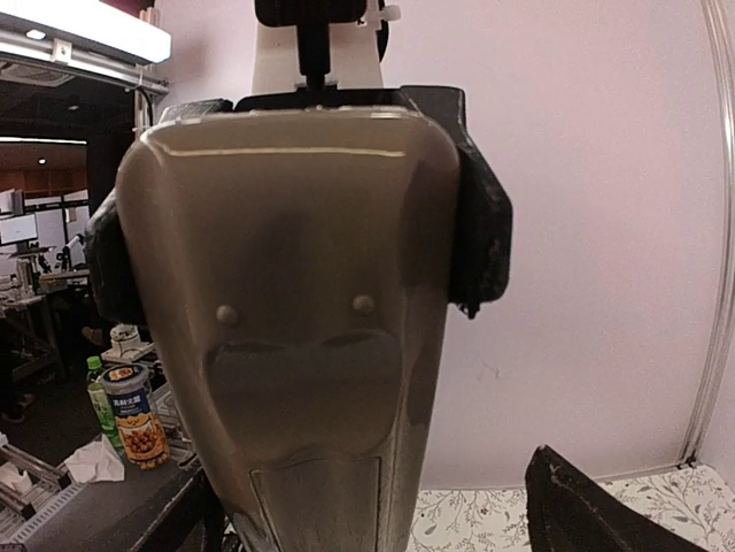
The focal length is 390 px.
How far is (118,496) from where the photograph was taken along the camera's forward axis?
546mm

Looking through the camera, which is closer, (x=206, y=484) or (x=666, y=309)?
(x=206, y=484)

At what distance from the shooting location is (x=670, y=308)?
0.527 meters

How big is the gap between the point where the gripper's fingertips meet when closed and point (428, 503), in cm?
58.7

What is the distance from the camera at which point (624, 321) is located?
0.547 metres

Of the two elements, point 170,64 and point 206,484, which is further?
point 170,64

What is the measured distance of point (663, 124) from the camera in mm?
471

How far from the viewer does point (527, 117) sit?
20.11 inches

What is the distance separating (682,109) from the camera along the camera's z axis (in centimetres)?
45.7

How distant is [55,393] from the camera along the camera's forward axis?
7.678 ft

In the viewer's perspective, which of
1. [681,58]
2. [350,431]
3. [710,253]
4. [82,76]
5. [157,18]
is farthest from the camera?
[157,18]

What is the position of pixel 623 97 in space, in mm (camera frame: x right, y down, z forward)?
(392, -271, 475)

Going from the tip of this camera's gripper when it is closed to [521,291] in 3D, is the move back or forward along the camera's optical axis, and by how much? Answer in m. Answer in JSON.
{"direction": "forward", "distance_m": 0.474}

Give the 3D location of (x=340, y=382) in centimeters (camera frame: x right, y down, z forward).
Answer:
(-0.4, 1.7, 5.8)

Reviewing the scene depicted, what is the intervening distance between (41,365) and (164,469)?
10.094 ft

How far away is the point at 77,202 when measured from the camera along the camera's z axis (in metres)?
3.134

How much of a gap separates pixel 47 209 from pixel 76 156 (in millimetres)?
913

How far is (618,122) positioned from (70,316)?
414.7 centimetres

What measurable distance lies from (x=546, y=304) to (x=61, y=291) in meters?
3.874

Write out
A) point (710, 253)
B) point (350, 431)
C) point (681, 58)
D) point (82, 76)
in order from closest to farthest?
point (350, 431) < point (82, 76) < point (681, 58) < point (710, 253)

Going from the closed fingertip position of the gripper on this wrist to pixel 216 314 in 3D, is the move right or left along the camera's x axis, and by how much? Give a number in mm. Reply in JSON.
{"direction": "left", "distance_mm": 23}

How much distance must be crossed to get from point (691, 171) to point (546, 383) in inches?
17.17

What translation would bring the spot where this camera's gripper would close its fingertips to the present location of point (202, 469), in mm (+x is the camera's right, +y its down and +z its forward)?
(-41, -5, -13)

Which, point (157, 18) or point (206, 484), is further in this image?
point (157, 18)

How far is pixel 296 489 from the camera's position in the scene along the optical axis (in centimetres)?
6.6

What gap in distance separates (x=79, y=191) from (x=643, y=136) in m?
4.506

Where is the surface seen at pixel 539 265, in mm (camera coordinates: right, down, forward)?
(257, -12, 554)
